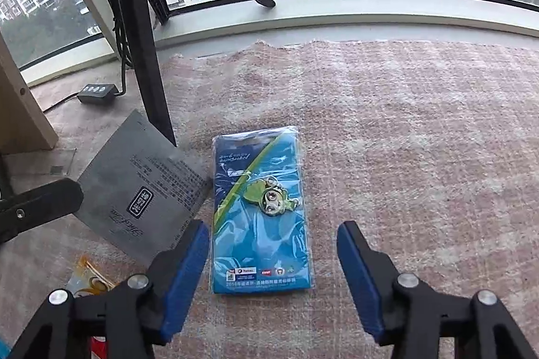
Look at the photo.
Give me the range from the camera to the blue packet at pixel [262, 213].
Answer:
Approx. 167 millimeters
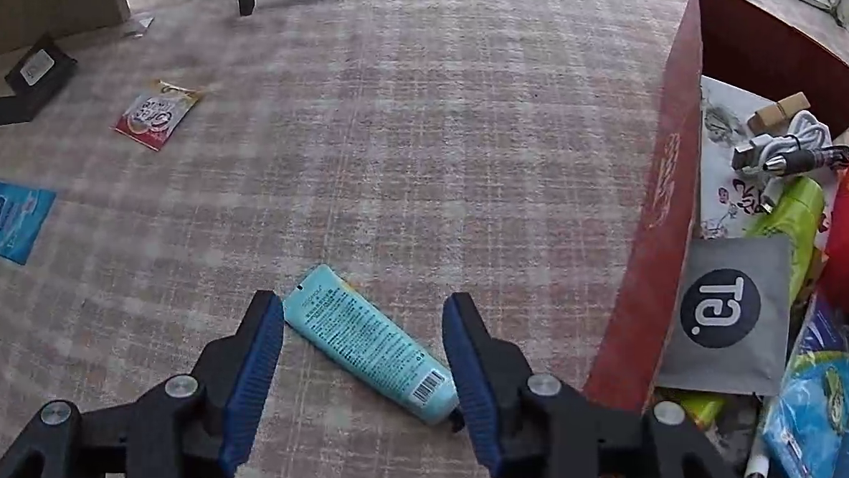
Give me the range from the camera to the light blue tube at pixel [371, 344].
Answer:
Approx. 200 millimeters
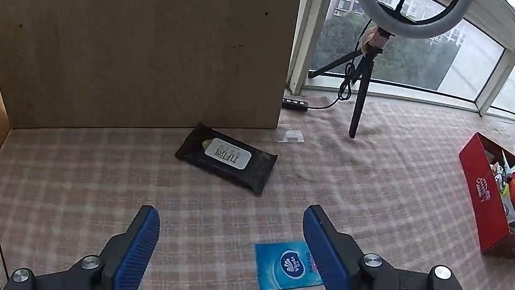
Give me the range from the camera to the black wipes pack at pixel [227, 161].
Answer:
Approx. 401 millimeters
